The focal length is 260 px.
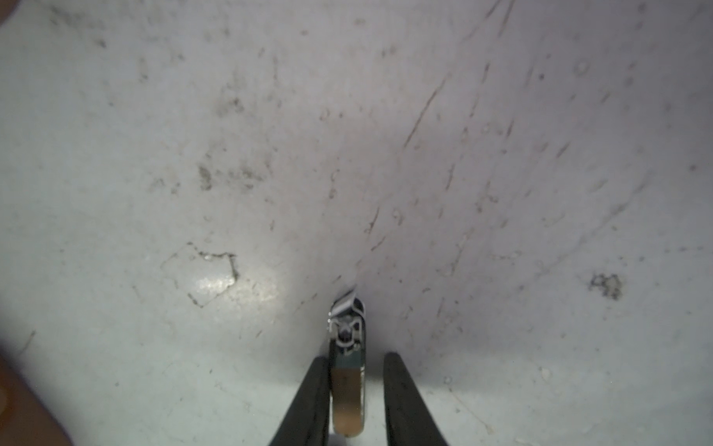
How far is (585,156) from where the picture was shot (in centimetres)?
8.0

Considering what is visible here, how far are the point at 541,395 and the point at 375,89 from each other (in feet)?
0.394

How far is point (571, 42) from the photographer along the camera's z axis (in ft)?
0.236

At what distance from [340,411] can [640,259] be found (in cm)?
11.3

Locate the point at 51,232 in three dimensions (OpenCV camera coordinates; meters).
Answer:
(-0.099, 0.003, 0.084)

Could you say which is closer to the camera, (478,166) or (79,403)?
(478,166)

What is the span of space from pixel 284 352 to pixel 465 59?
106 millimetres

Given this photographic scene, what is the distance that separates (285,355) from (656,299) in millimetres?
132

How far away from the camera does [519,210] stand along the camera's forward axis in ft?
0.275

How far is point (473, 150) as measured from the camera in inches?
3.11

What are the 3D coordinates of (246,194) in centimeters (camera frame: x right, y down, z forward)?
(-3.4, -0.8, 8.2)

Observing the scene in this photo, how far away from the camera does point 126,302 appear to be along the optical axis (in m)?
0.091

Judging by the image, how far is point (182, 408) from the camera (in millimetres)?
102

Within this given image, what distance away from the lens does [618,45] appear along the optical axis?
72 mm

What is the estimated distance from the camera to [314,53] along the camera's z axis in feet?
0.237

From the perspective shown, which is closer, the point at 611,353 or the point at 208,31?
the point at 208,31

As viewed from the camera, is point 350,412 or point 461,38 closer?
point 461,38
